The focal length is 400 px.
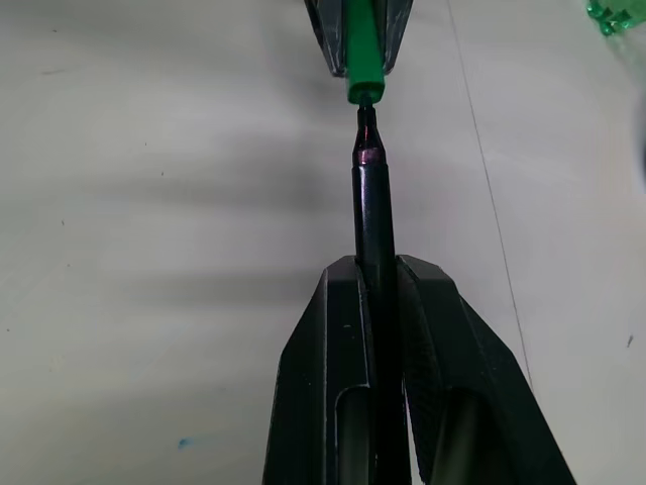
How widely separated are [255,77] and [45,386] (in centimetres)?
17.1

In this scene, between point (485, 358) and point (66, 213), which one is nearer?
point (485, 358)

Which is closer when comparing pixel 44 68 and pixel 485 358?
pixel 485 358

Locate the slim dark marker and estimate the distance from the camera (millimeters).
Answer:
(370, 192), 97 millimeters

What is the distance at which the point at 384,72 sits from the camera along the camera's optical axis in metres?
0.106

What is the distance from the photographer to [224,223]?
0.186m

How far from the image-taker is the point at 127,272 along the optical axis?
0.531 feet

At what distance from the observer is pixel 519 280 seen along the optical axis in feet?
0.918

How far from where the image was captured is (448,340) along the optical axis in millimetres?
65

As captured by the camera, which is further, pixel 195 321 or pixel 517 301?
pixel 517 301

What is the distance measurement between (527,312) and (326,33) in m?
0.244

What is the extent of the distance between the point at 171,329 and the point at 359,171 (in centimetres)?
11.0

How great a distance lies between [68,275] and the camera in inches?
5.99

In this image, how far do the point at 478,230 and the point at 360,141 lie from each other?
201 millimetres

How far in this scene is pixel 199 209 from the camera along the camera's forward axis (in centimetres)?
18.3

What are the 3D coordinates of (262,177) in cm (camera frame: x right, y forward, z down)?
(-2.8, 20.1, -3.3)

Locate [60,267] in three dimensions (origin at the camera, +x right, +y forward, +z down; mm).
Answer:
(-99, 152, 10)

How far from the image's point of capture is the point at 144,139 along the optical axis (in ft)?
0.591
